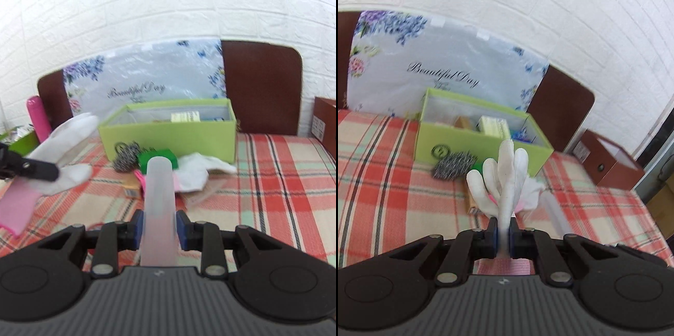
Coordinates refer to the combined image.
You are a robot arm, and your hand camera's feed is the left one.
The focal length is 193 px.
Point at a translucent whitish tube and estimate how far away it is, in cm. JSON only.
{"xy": [159, 191], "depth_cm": 14.9}
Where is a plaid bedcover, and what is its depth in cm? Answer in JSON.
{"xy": [287, 181], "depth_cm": 29.0}
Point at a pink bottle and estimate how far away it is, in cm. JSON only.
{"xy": [38, 118], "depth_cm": 57.7}
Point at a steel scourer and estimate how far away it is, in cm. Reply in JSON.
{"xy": [127, 155], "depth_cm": 36.3}
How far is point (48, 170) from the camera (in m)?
0.146
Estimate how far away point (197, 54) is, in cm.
40.5
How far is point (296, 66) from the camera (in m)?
0.337
